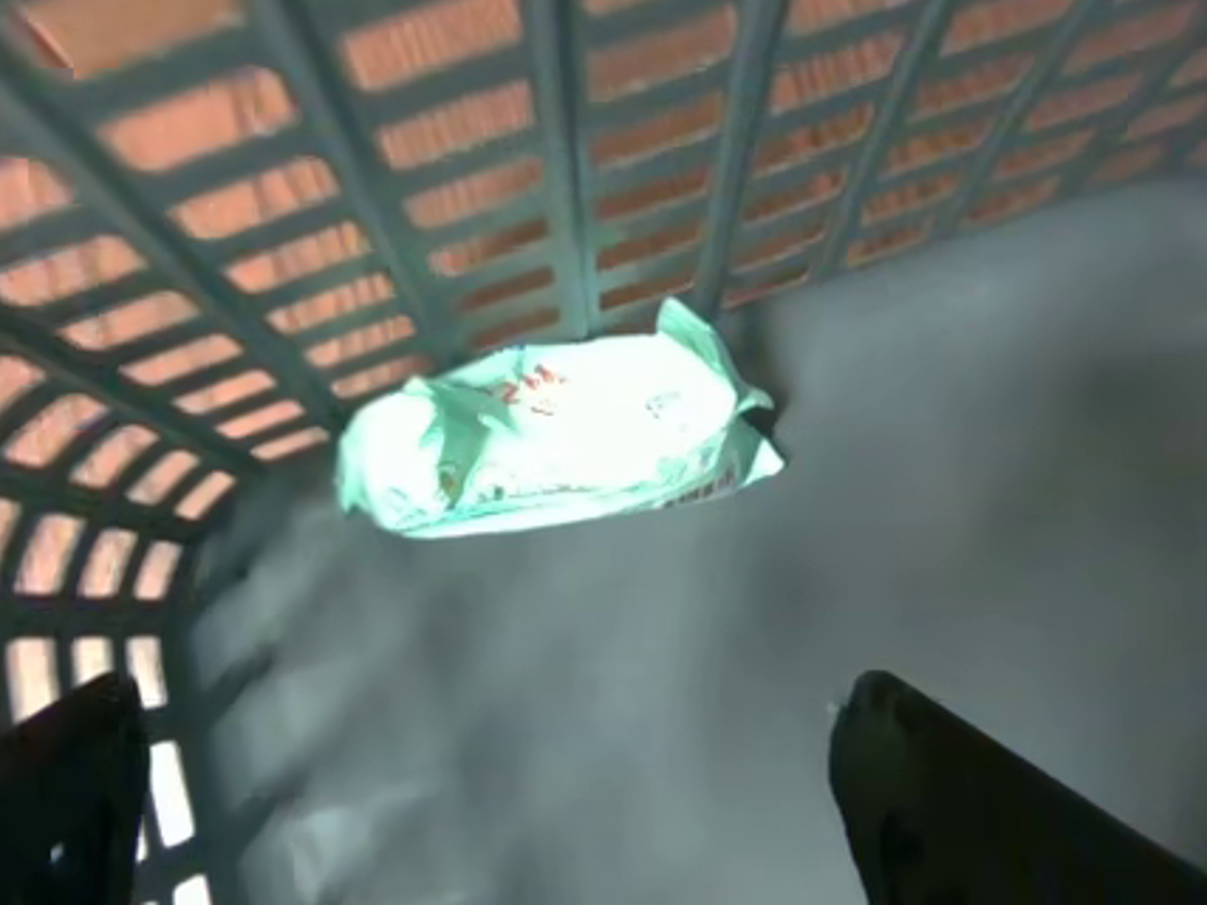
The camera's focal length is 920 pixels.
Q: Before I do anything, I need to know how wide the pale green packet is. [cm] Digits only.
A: 4.9
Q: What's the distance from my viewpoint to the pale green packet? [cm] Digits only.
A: 23.9
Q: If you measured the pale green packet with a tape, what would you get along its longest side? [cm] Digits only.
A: 11.3
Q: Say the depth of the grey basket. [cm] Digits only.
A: 26.4
